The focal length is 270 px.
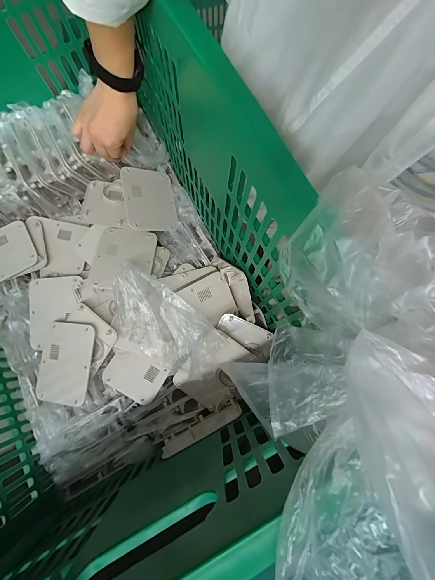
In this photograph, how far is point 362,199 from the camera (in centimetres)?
14.7

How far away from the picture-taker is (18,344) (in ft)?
1.559

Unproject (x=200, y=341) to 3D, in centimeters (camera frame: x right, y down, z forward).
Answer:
(-2.5, 7.4, 38.1)

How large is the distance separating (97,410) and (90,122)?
45.7cm

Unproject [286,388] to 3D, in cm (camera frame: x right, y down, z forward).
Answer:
(4.6, 6.7, 18.1)

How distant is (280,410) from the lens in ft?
0.564

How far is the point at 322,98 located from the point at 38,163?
0.481 m

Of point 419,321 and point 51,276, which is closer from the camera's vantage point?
point 419,321

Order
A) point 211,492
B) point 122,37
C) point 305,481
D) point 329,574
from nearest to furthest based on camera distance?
1. point 329,574
2. point 305,481
3. point 211,492
4. point 122,37

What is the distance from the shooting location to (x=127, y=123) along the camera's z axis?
391mm

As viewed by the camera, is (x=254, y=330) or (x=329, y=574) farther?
(x=254, y=330)

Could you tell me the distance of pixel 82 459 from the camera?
43.1 centimetres

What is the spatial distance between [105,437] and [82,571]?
0.249 meters

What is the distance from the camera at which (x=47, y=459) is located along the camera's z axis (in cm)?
43.9

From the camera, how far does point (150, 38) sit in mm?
307

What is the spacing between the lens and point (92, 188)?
504mm

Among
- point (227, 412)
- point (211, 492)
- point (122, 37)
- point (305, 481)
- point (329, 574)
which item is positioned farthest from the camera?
point (227, 412)

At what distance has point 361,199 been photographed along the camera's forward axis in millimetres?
147

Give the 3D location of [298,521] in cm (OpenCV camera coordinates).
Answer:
(4.2, 12.1, 14.0)

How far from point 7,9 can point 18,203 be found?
0.257 metres

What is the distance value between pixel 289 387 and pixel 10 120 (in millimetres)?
615

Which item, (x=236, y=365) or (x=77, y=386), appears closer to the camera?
(x=236, y=365)

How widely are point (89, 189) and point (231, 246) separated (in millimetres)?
301
